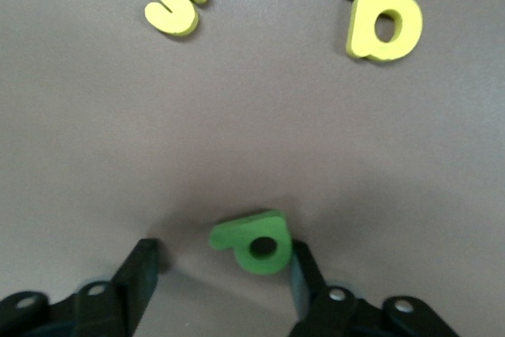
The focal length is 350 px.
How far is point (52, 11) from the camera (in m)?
0.142
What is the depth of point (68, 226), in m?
0.155
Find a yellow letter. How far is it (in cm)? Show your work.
Pixel: (371, 4)
Endpoints: (350, 22), (421, 31)
Apparent size = sqrt((421 - 350)^2 + (31 - 22)^2) = 72 px
Physical size: about 2.6 cm
Depth = focal length * physical size / apparent size = 350 * 2.6 / 72 = 12.6 cm
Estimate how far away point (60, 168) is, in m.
0.151
